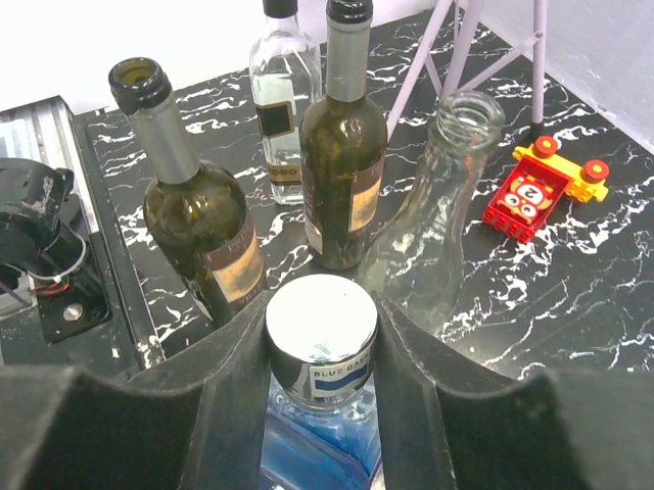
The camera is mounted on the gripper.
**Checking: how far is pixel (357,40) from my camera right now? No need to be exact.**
10 in

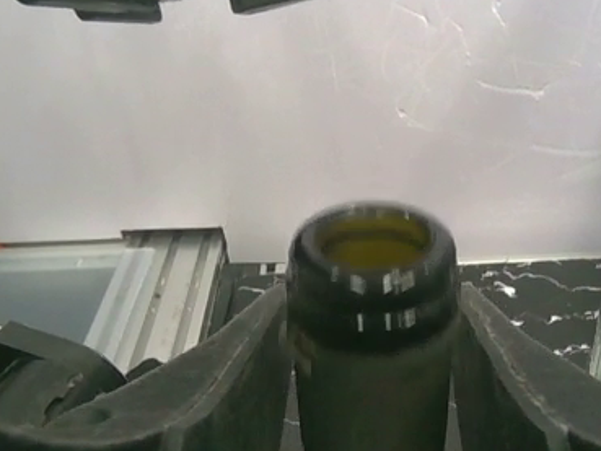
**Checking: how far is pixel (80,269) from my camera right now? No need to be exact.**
24 in

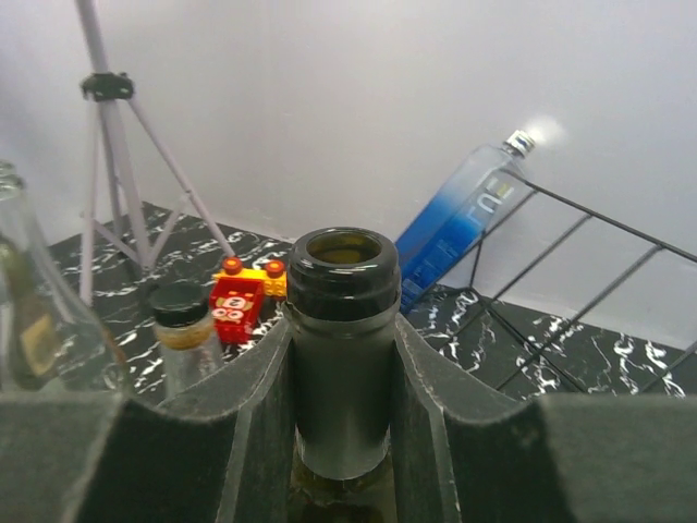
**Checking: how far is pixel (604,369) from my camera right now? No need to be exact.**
21 in

